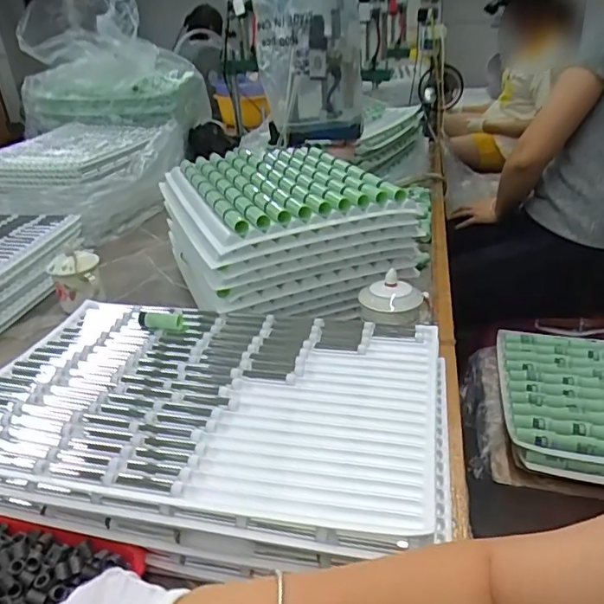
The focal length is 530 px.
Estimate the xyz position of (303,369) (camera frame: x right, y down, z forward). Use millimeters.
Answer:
(1, 77, 608)

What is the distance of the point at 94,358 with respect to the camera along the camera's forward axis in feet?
2.090

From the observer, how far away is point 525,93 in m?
2.337

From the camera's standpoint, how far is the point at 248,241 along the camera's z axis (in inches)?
27.09

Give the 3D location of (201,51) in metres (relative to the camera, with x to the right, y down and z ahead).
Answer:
(-0.441, -1.095, 2.322)

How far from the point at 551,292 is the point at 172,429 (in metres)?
1.054

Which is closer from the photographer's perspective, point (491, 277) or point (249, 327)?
point (249, 327)

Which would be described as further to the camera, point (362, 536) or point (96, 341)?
point (96, 341)

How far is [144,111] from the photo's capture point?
5.134 ft

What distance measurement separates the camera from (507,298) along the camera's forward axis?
1.327 meters

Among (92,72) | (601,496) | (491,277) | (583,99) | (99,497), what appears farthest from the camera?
(92,72)

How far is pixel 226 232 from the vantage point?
695 millimetres

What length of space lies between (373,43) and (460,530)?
1.492 metres

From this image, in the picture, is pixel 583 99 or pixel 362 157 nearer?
pixel 583 99

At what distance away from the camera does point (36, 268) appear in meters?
0.985

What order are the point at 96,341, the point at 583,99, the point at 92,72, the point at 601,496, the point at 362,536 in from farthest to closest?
the point at 92,72 > the point at 583,99 > the point at 601,496 > the point at 96,341 > the point at 362,536

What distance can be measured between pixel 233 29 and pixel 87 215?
1042 mm

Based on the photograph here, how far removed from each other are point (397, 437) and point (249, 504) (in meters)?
0.156

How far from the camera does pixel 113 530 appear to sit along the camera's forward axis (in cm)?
46.7

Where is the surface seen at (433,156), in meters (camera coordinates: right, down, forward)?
(0.423, -0.470, 1.714)

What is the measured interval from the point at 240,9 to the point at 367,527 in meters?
1.713

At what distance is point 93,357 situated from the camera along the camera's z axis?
2.099 ft

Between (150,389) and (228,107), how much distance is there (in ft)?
6.272
